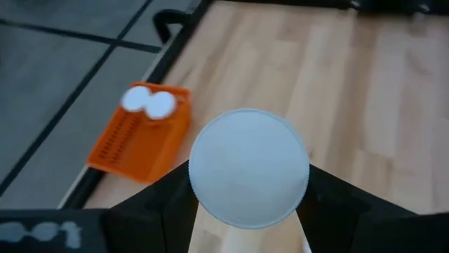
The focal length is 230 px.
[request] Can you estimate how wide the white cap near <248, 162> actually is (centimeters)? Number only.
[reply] 4.4
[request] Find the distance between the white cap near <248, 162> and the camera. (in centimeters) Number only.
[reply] 8.2
